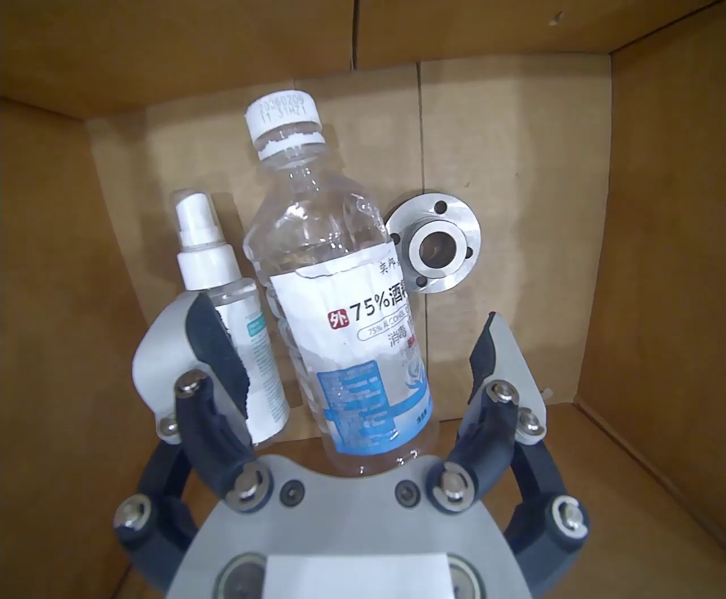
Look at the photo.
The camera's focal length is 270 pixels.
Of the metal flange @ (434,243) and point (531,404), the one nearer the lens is point (531,404).
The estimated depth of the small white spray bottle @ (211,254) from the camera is 6.2 inches.
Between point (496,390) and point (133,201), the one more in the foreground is point (496,390).
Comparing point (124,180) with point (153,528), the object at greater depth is point (124,180).
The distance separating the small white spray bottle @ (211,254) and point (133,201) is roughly 3.2 inches.
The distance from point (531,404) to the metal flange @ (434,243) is 4.6 inches.
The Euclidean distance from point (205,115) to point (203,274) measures 4.1 inches.
